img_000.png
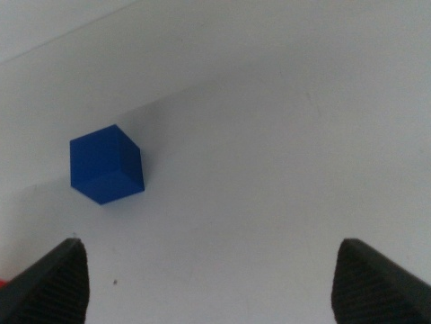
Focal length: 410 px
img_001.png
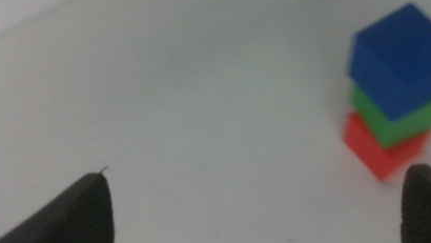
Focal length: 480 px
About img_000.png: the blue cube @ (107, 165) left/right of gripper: left
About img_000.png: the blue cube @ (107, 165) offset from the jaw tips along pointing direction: 9.6 inches
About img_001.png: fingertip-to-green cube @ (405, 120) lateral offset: right: 4.6 inches
